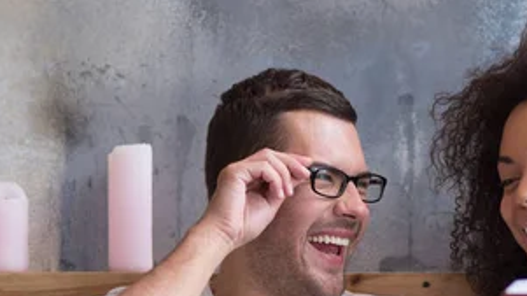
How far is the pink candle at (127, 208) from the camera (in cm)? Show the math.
Edges: (130, 144), (130, 272)
True span ≈ 23.3 cm
Span in the image = 272 − 144 = 128 px
Focal length ≈ 1240 px
Distance = focal length × true span ÷ span in the image = 1240 × 23.3 ÷ 128 = 225.7 cm
